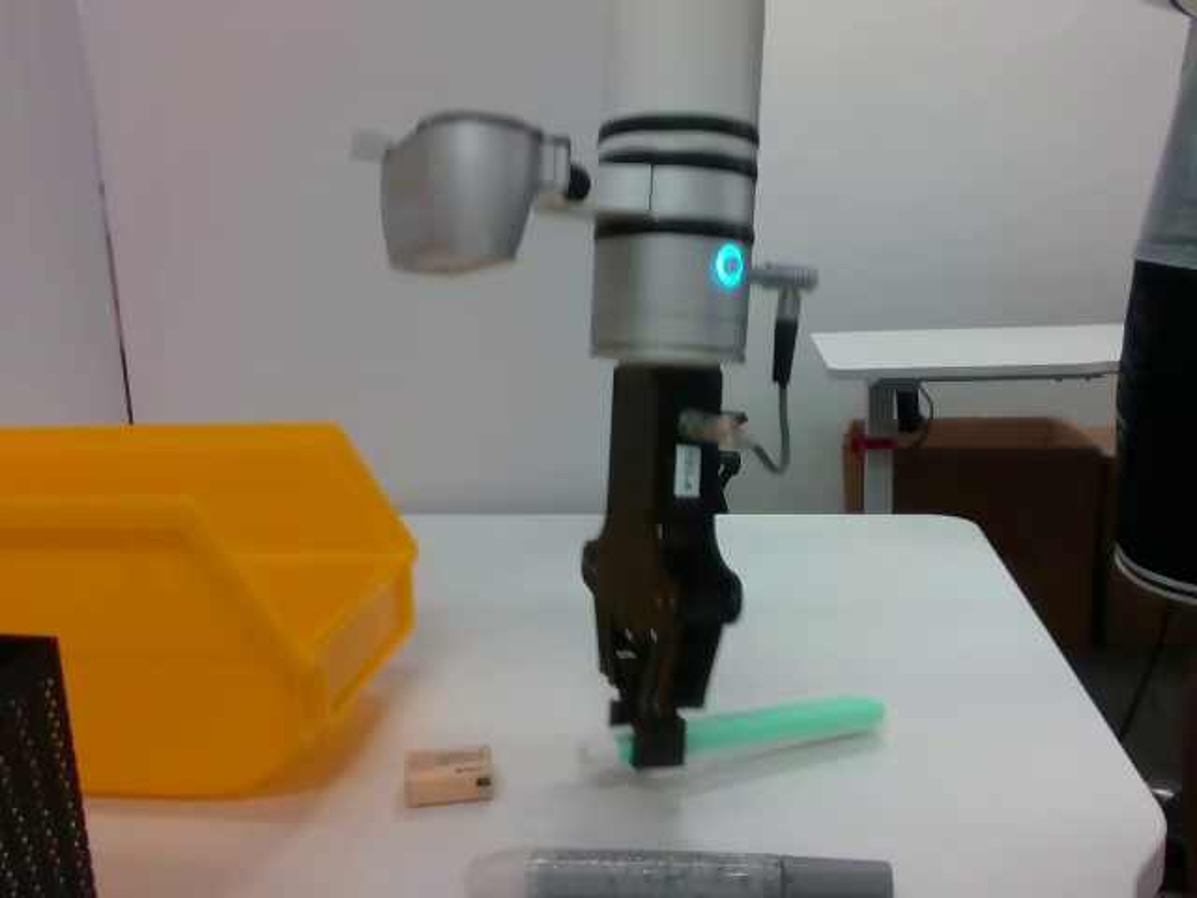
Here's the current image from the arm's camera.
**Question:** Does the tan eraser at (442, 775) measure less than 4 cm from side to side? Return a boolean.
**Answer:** True

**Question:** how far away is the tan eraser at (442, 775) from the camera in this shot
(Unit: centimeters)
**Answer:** Approx. 41.7 cm.

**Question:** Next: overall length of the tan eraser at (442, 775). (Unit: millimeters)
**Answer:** Approx. 31 mm.

